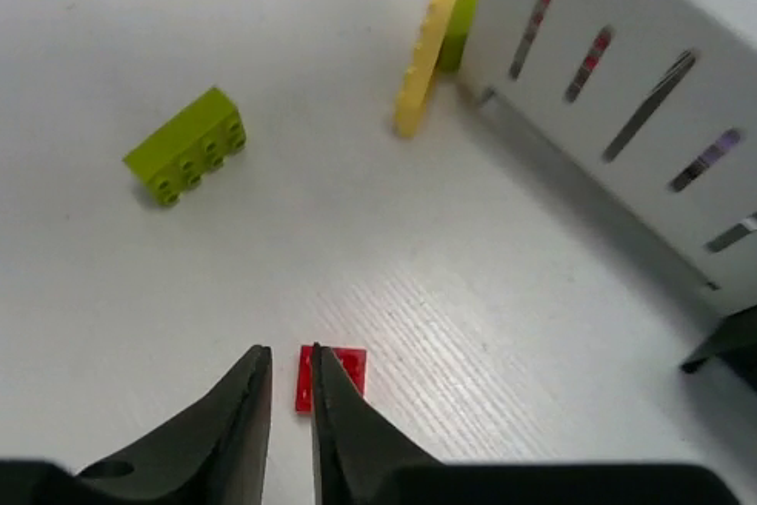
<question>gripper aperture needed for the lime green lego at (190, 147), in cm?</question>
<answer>Best guess: 3.5cm.</answer>
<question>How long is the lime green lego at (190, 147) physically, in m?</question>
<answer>0.062m or so.</answer>
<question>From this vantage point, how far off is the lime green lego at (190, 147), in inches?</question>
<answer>12.3in or so.</answer>
